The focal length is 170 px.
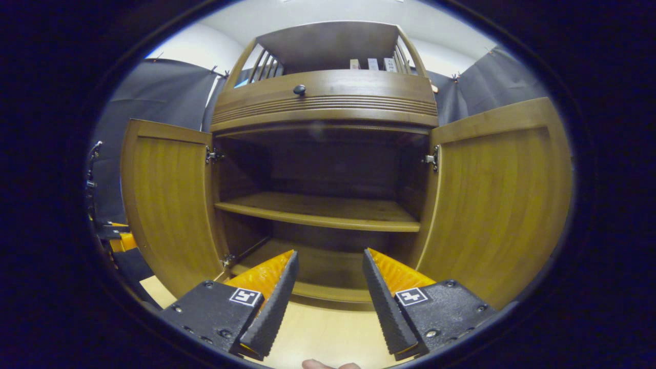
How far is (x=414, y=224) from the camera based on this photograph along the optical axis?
323 mm

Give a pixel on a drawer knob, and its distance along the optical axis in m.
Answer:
(299, 90), 0.280 m

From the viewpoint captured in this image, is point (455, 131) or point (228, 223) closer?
point (455, 131)

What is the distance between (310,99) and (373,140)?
0.823 ft

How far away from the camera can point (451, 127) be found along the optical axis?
19.4 centimetres

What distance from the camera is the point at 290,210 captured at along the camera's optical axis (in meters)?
0.410

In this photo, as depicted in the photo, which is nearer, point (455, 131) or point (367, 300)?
point (455, 131)

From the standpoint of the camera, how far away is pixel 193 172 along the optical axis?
12.29 inches

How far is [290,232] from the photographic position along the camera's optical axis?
0.752 meters

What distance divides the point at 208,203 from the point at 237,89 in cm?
37.2

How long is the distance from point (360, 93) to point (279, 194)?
49.4 centimetres

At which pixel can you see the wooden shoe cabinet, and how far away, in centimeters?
(328, 102), 28.9 centimeters

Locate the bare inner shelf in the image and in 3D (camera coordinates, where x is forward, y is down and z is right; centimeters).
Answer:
(318,211), at (41.9, 6.8, -2.9)

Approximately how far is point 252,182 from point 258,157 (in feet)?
0.382

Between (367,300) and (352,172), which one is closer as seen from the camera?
(367,300)

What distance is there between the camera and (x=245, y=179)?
1.787ft

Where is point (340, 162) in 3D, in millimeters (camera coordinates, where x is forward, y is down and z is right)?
(664, -119, 46)

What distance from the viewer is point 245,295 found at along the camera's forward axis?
2.53 inches

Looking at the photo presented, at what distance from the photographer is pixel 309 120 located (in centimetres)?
30.2

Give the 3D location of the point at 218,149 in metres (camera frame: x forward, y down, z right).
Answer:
(0.387, -0.126, -0.320)
